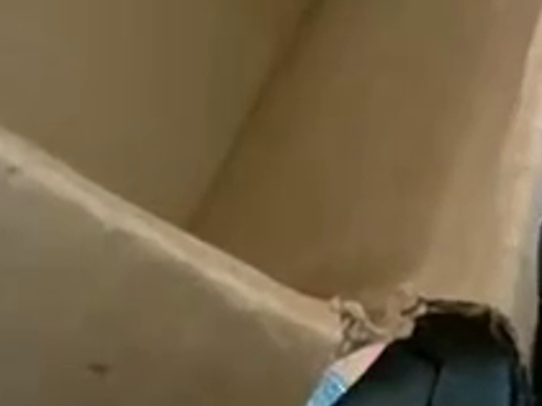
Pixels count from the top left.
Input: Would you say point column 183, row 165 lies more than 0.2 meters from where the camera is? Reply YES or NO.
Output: YES.
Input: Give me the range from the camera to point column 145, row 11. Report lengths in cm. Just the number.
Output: 36.4
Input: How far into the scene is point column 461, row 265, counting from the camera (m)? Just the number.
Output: 0.085
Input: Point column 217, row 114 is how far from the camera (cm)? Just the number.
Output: 35.6
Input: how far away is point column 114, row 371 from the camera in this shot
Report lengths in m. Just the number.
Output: 0.081
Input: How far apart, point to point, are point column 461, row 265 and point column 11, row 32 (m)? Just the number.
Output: 0.293
